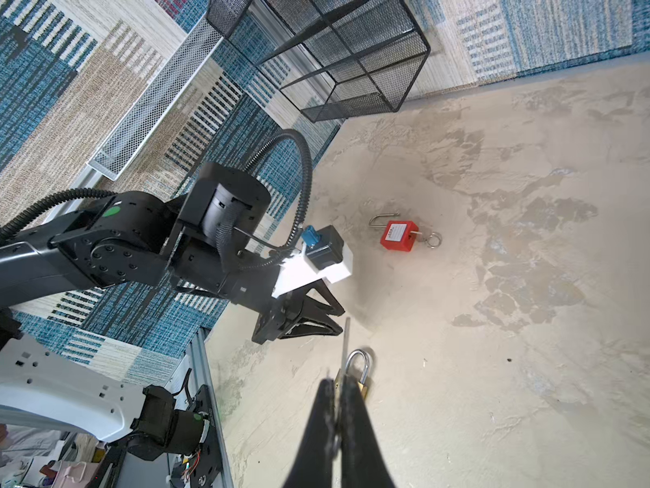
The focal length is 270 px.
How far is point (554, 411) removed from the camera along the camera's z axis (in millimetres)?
211

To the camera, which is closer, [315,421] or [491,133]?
[315,421]

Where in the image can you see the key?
(346, 338)

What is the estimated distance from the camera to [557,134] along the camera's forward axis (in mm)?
315

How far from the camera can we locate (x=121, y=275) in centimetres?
26.3

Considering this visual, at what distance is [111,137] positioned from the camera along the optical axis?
592 mm

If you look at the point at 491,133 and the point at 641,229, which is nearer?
the point at 641,229

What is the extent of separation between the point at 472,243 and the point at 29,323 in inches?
35.48

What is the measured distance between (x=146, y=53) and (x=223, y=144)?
22.5cm

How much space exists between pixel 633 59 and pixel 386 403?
0.466 meters

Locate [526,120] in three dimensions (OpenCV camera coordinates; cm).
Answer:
(27.3, -15.6, 35.5)

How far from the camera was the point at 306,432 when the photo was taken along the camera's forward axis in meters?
0.071

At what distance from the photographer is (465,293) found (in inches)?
12.03

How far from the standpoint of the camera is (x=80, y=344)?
0.692m

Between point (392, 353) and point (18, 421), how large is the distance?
1.527ft

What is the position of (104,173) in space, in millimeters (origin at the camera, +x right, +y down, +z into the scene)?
(-454, -137, 587)

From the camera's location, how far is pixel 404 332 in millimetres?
338

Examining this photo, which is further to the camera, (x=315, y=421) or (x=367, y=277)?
(x=367, y=277)
